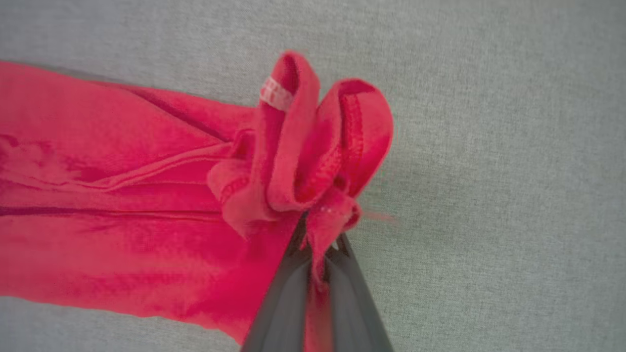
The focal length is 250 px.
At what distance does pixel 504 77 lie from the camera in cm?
15.2

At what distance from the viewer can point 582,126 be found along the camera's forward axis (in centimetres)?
15.1

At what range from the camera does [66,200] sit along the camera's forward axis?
5.54 inches

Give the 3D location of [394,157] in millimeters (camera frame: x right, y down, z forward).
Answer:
(49, -11, 149)

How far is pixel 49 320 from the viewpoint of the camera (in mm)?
156

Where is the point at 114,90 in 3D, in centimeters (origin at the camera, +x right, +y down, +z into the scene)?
(-11.3, -4.9, 13.8)

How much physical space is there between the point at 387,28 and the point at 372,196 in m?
0.107

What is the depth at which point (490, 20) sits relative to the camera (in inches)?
6.14

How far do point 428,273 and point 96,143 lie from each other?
206 millimetres

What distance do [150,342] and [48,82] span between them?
6.69 inches

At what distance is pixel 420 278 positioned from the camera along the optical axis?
14.7 cm

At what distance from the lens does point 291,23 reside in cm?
15.4

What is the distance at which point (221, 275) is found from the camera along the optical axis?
5.46 inches

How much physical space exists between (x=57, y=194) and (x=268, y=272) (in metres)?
0.131

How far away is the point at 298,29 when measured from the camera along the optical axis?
153mm

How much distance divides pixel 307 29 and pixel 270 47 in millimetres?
26

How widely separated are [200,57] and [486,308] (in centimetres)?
23.2

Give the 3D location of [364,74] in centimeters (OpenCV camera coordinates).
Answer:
(3.2, -6.3, 15.2)
